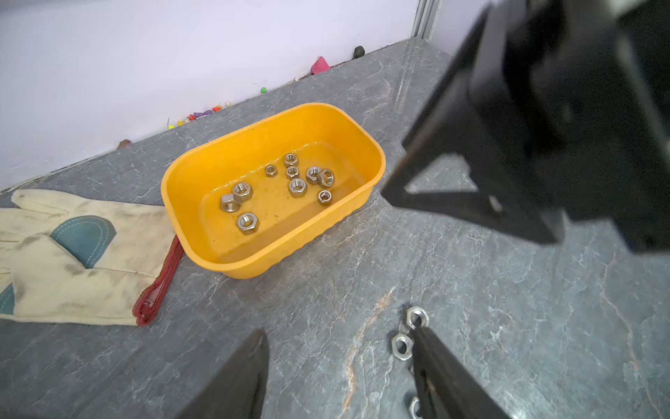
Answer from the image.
[request] Checking: how far is the point at column 340, row 223 from my camera right now?
a) 32.1 centimeters b) 17.8 centimeters
[reply] a
[request] nearer the camera? the point at column 289, row 102 or the point at column 432, row 241
a) the point at column 289, row 102 b) the point at column 432, row 241
[reply] b
[request] Looking at this photo, is the point at column 246, row 285 or the point at column 437, row 244 farther from where the picture was taken?
a) the point at column 437, row 244 b) the point at column 246, row 285
[reply] a
[request] I need the depth offset of the point at column 69, row 20 relative to the point at column 363, row 359, please.
a) 9.5 centimeters b) 4.6 centimeters c) 6.6 centimeters d) 13.6 centimeters
[reply] b
